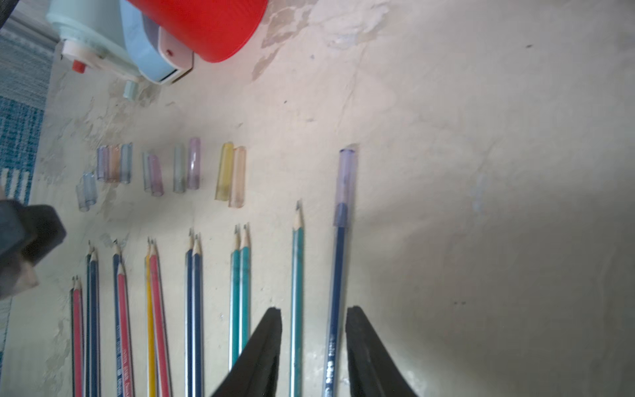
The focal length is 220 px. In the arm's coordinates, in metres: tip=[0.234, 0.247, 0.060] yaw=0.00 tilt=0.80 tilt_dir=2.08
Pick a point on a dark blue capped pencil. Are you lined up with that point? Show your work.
Dark blue capped pencil: pixel (338, 275)
Going straight down, the gripper lands at: (350, 301)
Offset right in the image ~ -0.006 m
Offset up in the image ~ 0.014 m
Image right, in the arm's axes = (cos(yaw), sin(yaw)) = (cos(0.00), sin(0.00)) = (1.000, 0.000)
Image up, in the arm's axes = (-sin(yaw), cos(yaw)) = (0.000, 1.000)
Move = offset right * image right + offset up * image up = -0.006 * (1.000, 0.000) + 0.014 * (0.000, 1.000) = (-0.006, 0.014) m
Goal = tip + move = (0.234, 0.247) + (-0.006, 0.014) = (0.228, 0.261) m
Distance to move = sqrt((-0.006)**2 + 0.014**2) = 0.015 m
Lined up (within 0.02 m)? 0.015 < 0.02, so yes
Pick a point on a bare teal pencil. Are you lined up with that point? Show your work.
Bare teal pencil: pixel (297, 275)
Going straight down, the gripper lands at: (350, 301)
Offset right in the image ~ -0.035 m
Offset up in the image ~ 0.013 m
Image right, in the arm's axes = (cos(yaw), sin(yaw)) = (cos(0.00), sin(0.00)) = (1.000, 0.000)
Image up, in the arm's axes = (-sin(yaw), cos(yaw)) = (0.000, 1.000)
Move = offset right * image right + offset up * image up = -0.035 * (1.000, 0.000) + 0.013 * (0.000, 1.000) = (-0.035, 0.013) m
Goal = tip + move = (0.234, 0.247) + (-0.035, 0.013) = (0.199, 0.260) m
Distance to move = sqrt((-0.035)**2 + 0.013**2) = 0.037 m
Lined up (within 0.02 m)? 0.037 >= 0.02, so no
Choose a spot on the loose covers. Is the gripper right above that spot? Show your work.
Loose covers: pixel (238, 177)
Going straight down, the gripper lands at: (350, 301)
Offset right in the image ~ -0.095 m
Offset up in the image ~ 0.085 m
Image right, in the arm's axes = (cos(yaw), sin(yaw)) = (cos(0.00), sin(0.00)) = (1.000, 0.000)
Image up, in the arm's axes = (-sin(yaw), cos(yaw)) = (0.000, 1.000)
Move = offset right * image right + offset up * image up = -0.095 * (1.000, 0.000) + 0.085 * (0.000, 1.000) = (-0.095, 0.085) m
Goal = tip + move = (0.234, 0.247) + (-0.095, 0.085) = (0.139, 0.332) m
Distance to move = sqrt((-0.095)**2 + 0.085**2) = 0.127 m
Lined up (within 0.02 m)? 0.127 >= 0.02, so no
